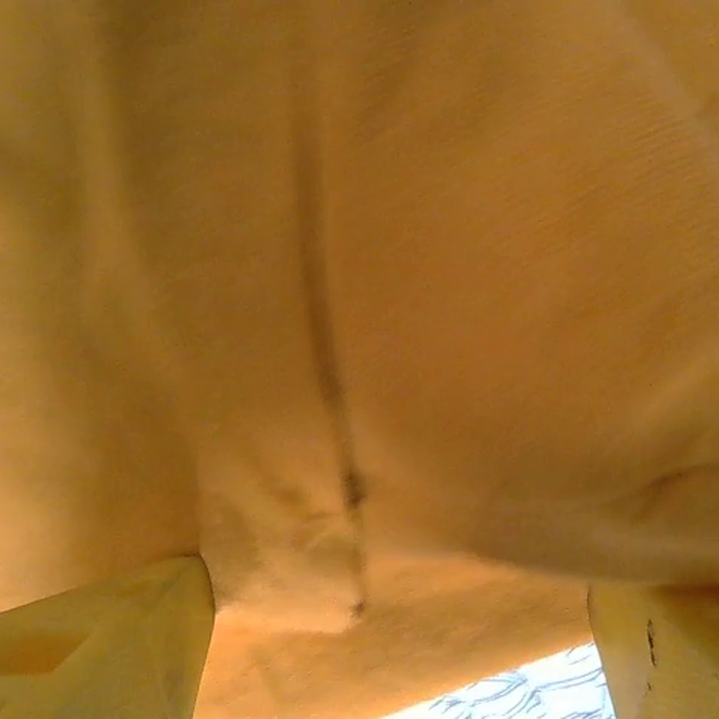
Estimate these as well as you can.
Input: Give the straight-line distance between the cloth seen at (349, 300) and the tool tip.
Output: approx. 46 millimetres
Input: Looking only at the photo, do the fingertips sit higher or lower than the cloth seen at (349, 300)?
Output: lower
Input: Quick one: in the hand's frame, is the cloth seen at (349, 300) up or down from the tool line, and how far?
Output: up 44 millimetres
